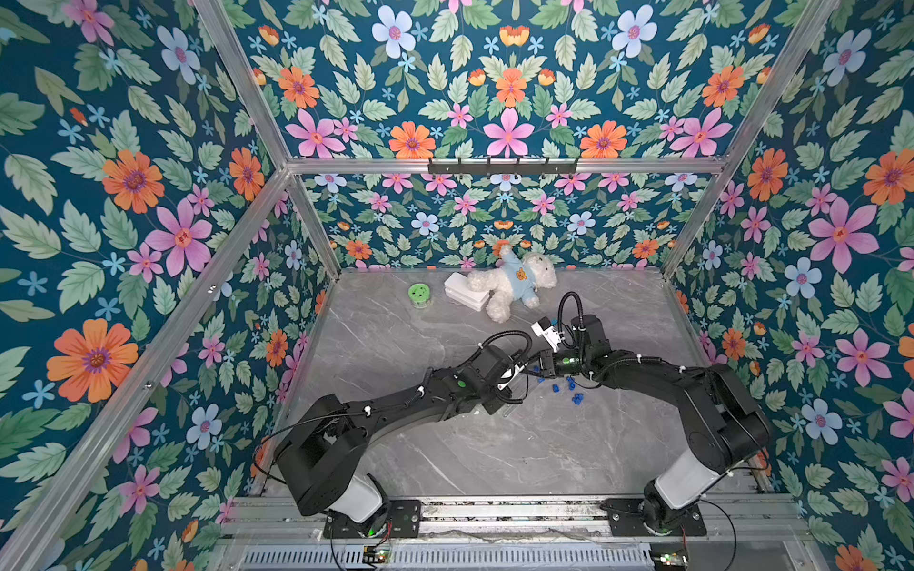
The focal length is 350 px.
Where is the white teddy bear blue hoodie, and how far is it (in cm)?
(514, 278), 109.3 cm
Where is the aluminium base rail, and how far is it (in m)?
(248, 517), 0.769 m
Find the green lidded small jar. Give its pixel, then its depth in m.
(419, 293), 1.098 m
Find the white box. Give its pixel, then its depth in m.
(458, 288), 1.117 m
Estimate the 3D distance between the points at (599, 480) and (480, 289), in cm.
58.7
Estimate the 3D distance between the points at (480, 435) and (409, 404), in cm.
41.3
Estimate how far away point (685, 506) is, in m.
0.645
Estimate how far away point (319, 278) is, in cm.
118.5
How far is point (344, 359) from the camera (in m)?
1.012
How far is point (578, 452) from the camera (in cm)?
84.5
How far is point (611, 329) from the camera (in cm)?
107.8
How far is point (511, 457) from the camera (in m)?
0.838
